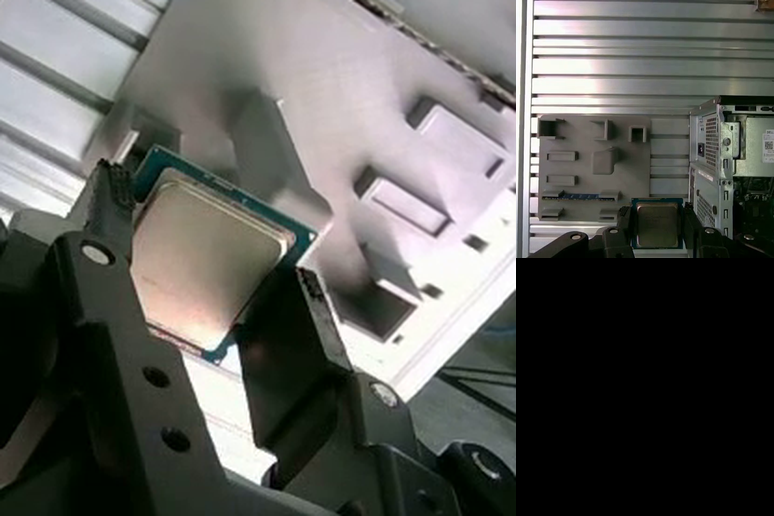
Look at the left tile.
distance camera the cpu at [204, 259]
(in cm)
15.1

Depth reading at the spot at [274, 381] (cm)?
14.3

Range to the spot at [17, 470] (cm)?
9.6

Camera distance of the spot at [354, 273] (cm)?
47.0

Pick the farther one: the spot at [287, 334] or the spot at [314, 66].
spot at [314, 66]

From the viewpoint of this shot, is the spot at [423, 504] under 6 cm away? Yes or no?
no

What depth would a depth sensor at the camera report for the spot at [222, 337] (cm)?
15.9

